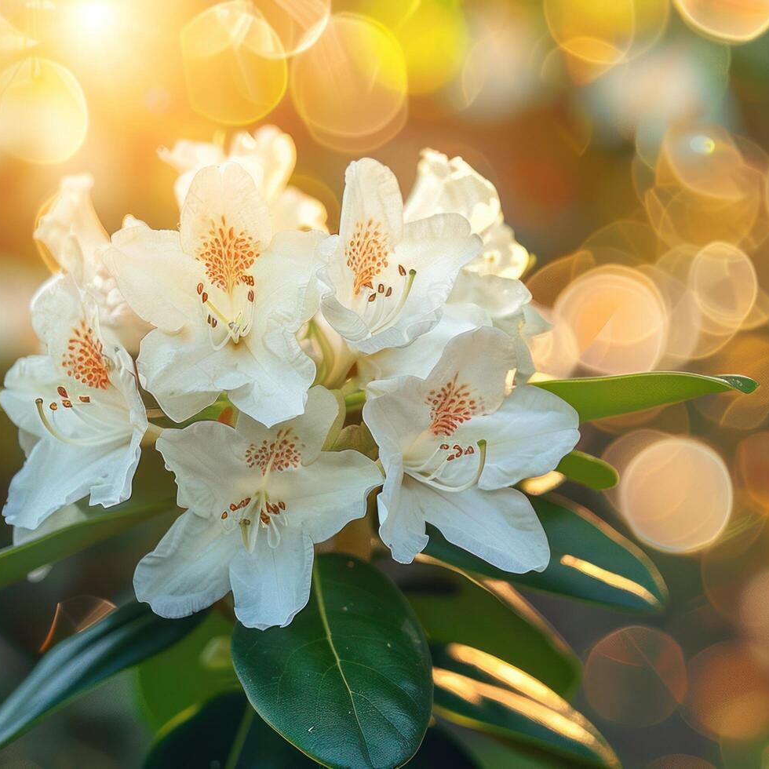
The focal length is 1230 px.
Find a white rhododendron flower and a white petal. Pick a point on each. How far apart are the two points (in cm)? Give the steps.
White rhododendron flower: pixel (220, 301), depth: about 31.4 cm
White petal: pixel (486, 525), depth: about 31.8 cm
Gap in the image plane: about 8.8 cm
Depth gap = 31.8 - 31.4 = 0.4 cm
Straight-line distance = sqrt(gap in the image plane^2 + depth gap^2) = sqrt(8.8^2 + 0.4^2) = 8.8 cm
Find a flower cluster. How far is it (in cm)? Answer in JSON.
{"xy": [286, 375], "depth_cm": 29.9}
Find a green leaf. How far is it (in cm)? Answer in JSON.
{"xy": [574, 560], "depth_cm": 37.2}
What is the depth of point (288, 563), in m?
0.306
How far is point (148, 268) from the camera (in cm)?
30.4
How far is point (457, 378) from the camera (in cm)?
31.2
